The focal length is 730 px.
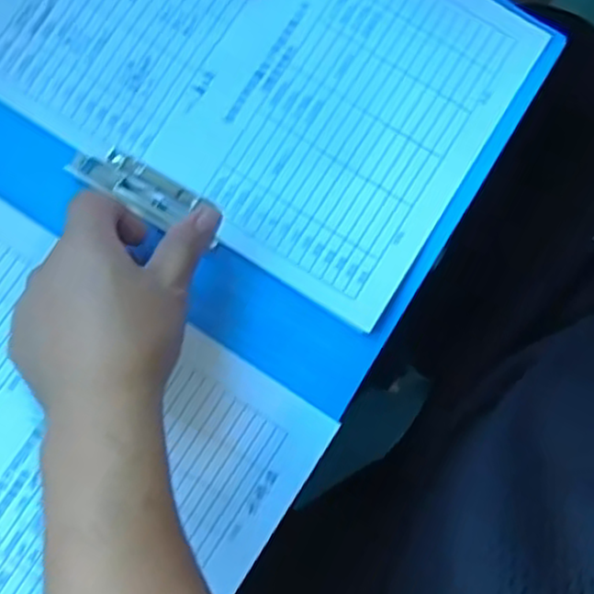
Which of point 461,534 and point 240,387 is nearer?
point 461,534

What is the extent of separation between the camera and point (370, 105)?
42.5 cm

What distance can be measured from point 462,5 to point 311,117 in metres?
0.115

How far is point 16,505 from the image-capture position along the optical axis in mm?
388

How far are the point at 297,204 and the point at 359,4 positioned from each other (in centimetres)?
12.7

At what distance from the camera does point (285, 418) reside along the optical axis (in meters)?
0.406

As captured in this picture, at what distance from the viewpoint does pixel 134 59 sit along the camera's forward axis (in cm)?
41.6

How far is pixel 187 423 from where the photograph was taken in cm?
40.2

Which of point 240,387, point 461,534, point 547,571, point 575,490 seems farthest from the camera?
point 240,387

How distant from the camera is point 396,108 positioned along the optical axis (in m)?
0.425

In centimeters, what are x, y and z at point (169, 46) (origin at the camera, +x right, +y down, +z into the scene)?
(-7.5, -14.7, 41.8)

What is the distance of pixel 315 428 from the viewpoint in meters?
0.405

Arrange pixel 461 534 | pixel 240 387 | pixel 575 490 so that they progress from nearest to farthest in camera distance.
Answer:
pixel 575 490, pixel 461 534, pixel 240 387

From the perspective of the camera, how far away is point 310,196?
1.373ft

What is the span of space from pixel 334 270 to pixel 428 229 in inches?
2.35

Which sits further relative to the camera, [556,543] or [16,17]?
[16,17]

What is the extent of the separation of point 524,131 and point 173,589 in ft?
1.286

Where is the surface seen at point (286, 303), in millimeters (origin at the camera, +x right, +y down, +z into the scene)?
(-6, 3, 414)

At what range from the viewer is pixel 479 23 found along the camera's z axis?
430 millimetres

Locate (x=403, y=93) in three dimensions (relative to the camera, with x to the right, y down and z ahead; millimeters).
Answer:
(63, -121, 426)

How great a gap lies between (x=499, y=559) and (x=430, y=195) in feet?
0.676

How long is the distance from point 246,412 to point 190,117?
173 millimetres

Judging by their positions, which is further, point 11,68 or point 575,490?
point 11,68
